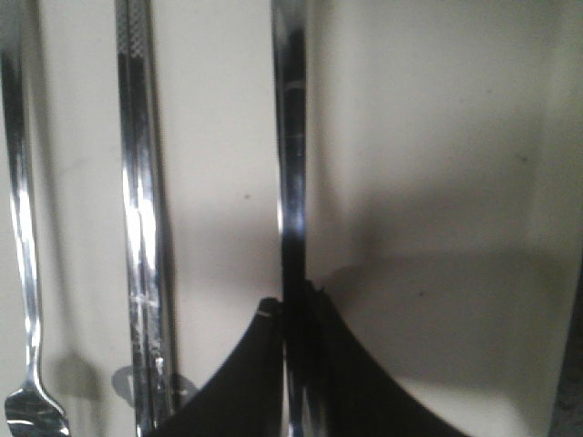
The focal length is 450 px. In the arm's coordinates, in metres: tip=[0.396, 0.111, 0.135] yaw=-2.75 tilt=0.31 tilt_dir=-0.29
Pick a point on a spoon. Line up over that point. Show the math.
Spoon: at (33, 414)
Where the gripper would land: (304, 323)
Error right in the picture ≈ -0.089 m
Error up in the picture ≈ -0.037 m
Picture right, in the arm's axes = (cos(yaw), sin(yaw)) = (cos(-2.75), sin(-2.75)) = (-0.924, -0.382)
Picture up, in the arm's axes = (-sin(yaw), cos(yaw)) = (0.382, -0.924)
Move = error right × picture right + error up × picture up = -0.089 × (-0.924, -0.382) + (-0.037) × (0.382, -0.924) = (0.068, 0.068) m
Target = tip + move = (0.396, 0.111) + (0.068, 0.068) = (0.464, 0.179) m
Distance to move = √(0.068² + 0.068²) = 0.096 m
Already lined up (within 0.02 m)? 0.096 ≥ 0.02, so no
